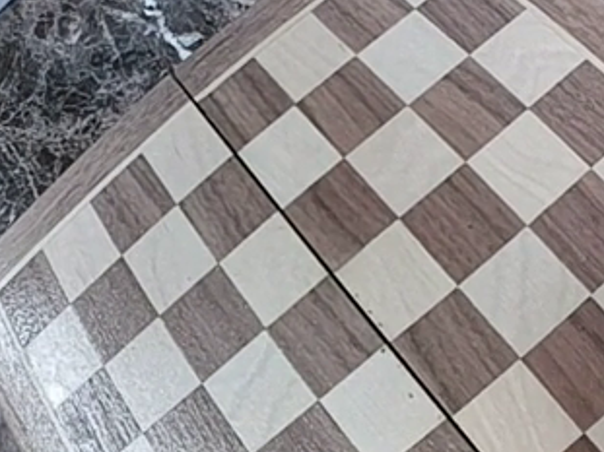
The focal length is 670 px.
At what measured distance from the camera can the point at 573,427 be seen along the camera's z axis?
18.2 cm

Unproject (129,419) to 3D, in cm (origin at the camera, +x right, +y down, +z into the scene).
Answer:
(-6.3, 7.0, 22.9)

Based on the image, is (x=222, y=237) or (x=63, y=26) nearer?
(x=222, y=237)

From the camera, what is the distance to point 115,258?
0.825 feet

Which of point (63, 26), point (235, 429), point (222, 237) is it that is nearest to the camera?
point (235, 429)

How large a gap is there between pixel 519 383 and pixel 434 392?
27 millimetres

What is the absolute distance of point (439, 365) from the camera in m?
0.20

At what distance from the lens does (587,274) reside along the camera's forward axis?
0.20 meters

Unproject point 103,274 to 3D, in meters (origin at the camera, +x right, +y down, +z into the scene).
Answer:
(-0.077, 0.019, 0.251)

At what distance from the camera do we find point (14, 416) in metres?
0.25

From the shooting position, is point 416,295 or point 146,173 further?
point 146,173

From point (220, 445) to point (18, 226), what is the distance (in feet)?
0.44

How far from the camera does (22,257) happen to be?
0.27m

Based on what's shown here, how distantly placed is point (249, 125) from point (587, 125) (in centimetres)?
12.3

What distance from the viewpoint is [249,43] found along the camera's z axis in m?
0.26

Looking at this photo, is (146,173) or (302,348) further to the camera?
(146,173)

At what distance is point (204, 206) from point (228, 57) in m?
0.06

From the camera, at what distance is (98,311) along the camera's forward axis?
0.25 m

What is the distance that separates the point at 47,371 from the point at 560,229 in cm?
19.7

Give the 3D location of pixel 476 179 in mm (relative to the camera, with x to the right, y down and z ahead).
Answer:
(58, -16, 216)

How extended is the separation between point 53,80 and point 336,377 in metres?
0.23

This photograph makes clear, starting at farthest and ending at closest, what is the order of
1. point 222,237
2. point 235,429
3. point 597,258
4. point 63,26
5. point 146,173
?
point 63,26, point 146,173, point 222,237, point 235,429, point 597,258

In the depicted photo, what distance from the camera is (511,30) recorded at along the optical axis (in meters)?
0.23
